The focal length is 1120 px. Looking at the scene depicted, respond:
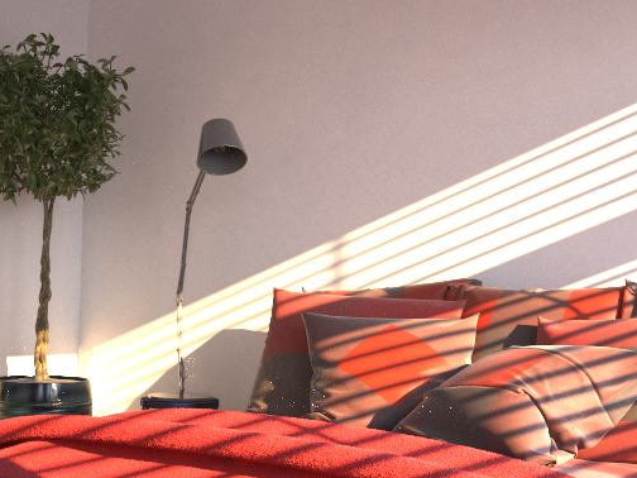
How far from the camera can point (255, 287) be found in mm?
4918

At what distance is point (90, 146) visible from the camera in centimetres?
485

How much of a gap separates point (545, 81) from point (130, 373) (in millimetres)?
2394

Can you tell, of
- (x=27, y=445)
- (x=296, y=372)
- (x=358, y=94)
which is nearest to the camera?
(x=27, y=445)

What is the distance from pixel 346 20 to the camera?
4.73 m

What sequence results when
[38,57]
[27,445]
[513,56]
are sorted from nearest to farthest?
[27,445] → [513,56] → [38,57]

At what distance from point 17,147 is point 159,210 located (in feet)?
2.85

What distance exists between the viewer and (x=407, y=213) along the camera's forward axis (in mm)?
4512

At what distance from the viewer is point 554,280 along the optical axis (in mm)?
4144

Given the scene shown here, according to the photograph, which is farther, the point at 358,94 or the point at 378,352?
the point at 358,94

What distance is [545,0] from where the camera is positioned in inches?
167

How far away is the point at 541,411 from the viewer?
10.00 ft

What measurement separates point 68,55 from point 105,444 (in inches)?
124

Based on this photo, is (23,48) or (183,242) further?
(23,48)

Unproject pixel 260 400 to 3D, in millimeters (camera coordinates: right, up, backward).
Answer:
(-201, -564, -3890)

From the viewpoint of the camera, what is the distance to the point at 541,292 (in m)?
3.90

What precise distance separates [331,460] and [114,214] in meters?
3.35

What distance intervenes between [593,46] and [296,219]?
1444 millimetres

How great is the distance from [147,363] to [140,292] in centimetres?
34

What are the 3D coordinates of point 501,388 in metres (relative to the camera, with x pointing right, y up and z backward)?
(0.51, -0.42, -3.09)

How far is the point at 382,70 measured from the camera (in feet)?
15.1

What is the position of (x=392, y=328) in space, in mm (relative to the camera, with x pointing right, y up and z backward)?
(250, -301, -3761)

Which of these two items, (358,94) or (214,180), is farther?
(214,180)
